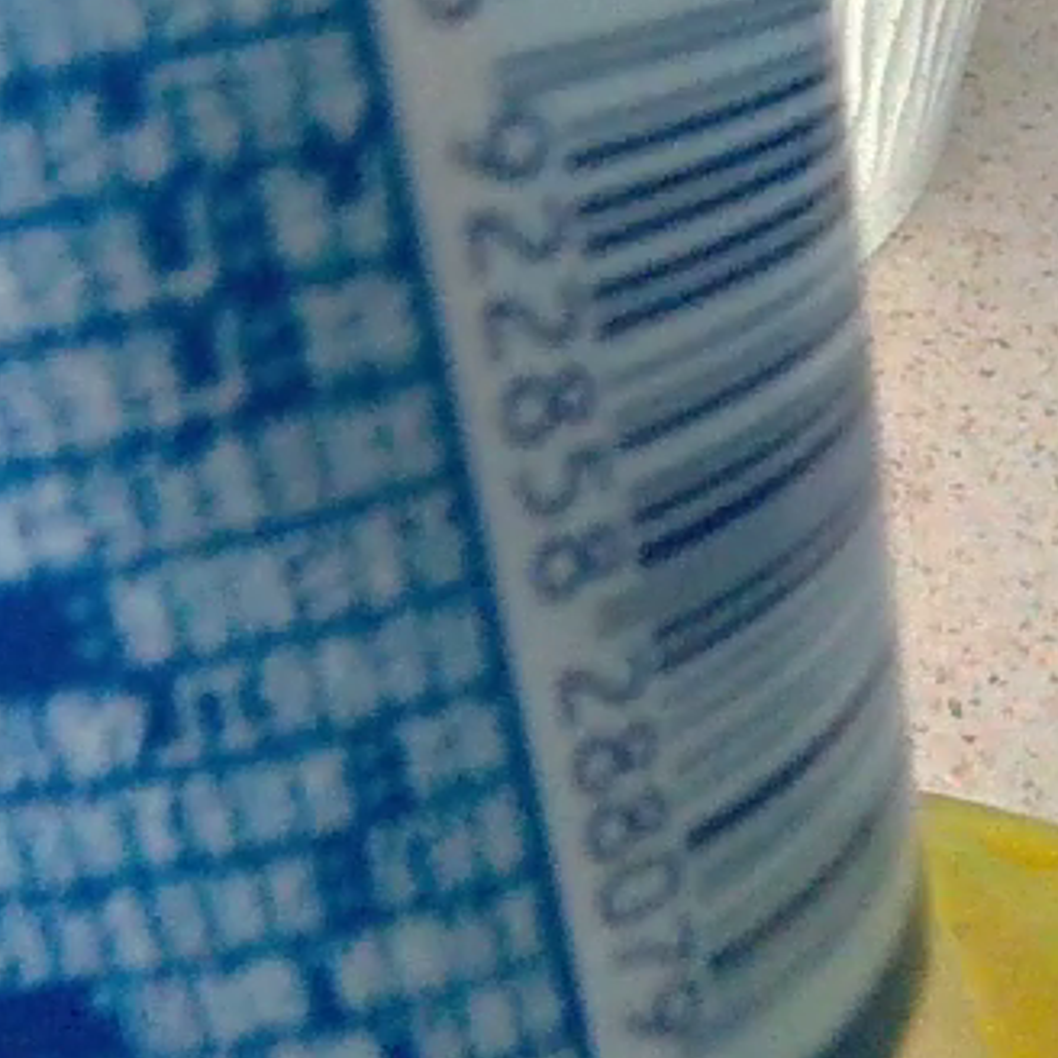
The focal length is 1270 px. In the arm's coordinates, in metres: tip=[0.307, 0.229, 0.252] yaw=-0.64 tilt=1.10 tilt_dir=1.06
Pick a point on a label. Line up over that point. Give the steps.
Label: at (117, 408)
Spot straight below the gripper: (365, 855)
Gap right in the image: about 0.004 m
Gap up in the image: about 0.002 m
Image right, in the arm's axes = (cos(yaw), sin(yaw)) = (cos(-0.64), sin(-0.64)) = (0.802, -0.597)
Image up, in the arm's axes = (-sin(yaw), cos(yaw)) = (0.597, 0.802)
Move = gap right * image right + gap up * image up = 0.004 * (0.802, -0.597) + 0.002 * (0.597, 0.802) = (0.004, -0.001) m
Goal = tip + move = (0.307, 0.229) + (0.004, -0.001) = (0.311, 0.228) m
Distance to move = sqrt(0.004^2 + (-0.001)^2) = 0.004 m
Lined up before the move (within 0.02 m)? 0.004 < 0.02, so yes
